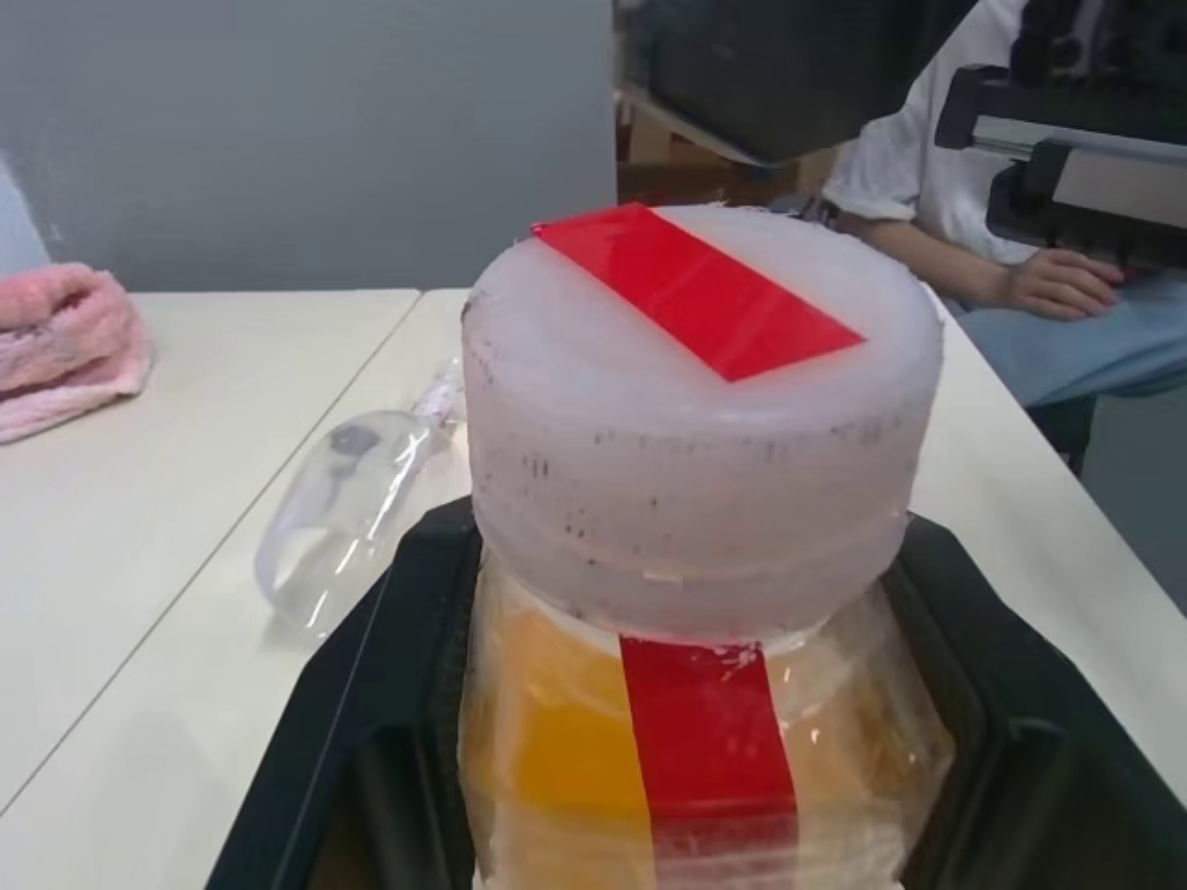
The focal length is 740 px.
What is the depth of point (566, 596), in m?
0.061
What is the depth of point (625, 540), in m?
0.056
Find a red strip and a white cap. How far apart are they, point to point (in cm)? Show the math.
Red strip: pixel (664, 279), depth ≈ 6.6 cm
White cap: pixel (674, 501), depth ≈ 5.3 cm
Gap across the image ≈ 1.9 cm
Depth gap = 6.6 - 5.3 = 1.3 cm
Distance = √(gap across the image² + depth gap²) = √(1.9² + 1.3²) = 2.3 cm
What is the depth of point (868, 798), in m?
0.060
